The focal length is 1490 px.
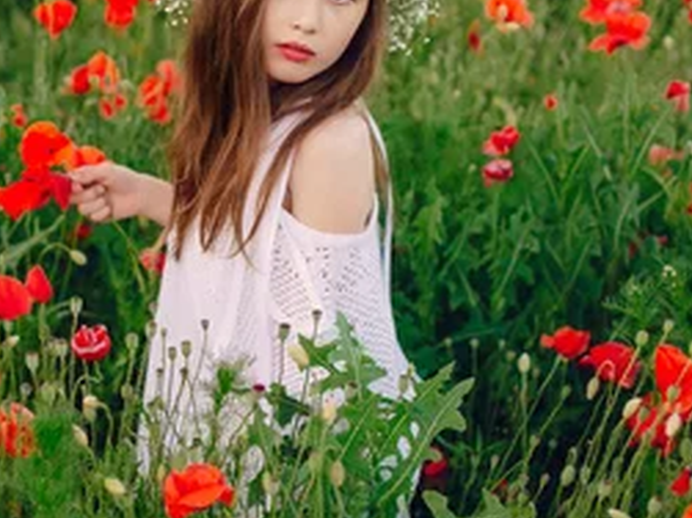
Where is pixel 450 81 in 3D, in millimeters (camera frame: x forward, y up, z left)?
(3414, 404, -236)

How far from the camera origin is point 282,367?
2348mm

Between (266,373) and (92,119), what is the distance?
106cm

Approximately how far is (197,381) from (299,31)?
63 cm

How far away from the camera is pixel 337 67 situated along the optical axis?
248 cm

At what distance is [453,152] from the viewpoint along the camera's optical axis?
310 cm

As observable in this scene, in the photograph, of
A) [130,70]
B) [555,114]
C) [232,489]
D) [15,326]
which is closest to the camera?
[232,489]

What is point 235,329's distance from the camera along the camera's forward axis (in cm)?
235

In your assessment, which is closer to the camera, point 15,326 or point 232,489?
point 232,489

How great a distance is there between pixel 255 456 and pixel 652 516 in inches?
26.4

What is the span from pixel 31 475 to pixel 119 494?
0.36 feet

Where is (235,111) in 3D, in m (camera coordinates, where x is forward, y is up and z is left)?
(2.37, 0.23, 0.18)

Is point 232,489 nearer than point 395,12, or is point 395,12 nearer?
point 232,489

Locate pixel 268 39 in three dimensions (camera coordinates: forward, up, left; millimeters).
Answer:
(2366, 348, 123)

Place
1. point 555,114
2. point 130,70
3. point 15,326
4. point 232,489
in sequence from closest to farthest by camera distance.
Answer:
point 232,489 < point 15,326 < point 555,114 < point 130,70

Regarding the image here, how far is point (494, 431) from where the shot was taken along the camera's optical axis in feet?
9.02

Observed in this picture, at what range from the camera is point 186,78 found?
2465 millimetres

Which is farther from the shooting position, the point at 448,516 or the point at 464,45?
the point at 464,45

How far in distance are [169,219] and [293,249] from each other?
286mm

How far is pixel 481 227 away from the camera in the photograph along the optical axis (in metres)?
2.78

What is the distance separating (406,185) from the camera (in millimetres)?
3084

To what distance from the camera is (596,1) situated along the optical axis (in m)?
3.31

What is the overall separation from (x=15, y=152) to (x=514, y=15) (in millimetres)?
1089
